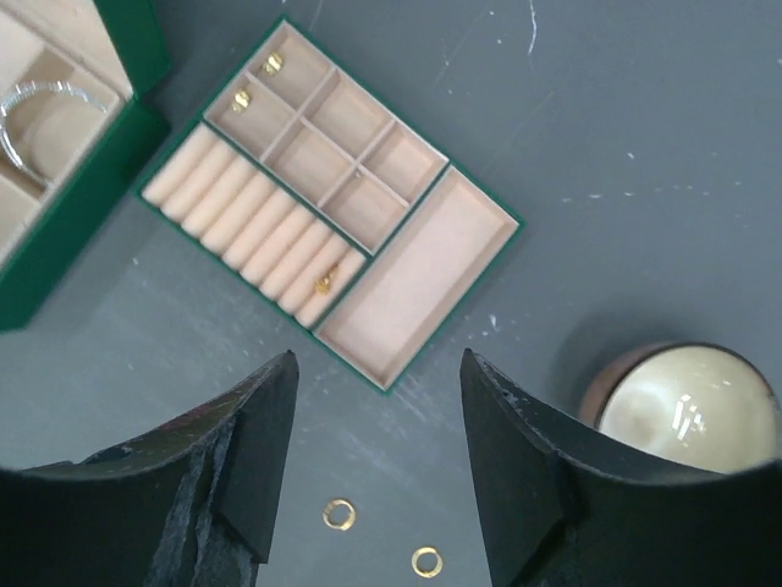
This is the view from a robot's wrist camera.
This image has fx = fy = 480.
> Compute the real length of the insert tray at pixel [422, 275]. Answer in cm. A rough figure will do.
Roughly 21 centimeters.
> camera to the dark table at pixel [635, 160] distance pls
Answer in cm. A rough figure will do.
Roughly 36 centimeters.
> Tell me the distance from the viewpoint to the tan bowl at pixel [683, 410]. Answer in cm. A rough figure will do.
Roughly 34 centimeters.
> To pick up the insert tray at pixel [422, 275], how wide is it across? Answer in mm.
Roughly 150 millimeters.
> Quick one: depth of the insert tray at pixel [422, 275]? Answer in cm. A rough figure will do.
Roughly 34 centimeters.
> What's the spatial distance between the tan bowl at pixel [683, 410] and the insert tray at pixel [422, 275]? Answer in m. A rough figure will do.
Roughly 0.21 meters.
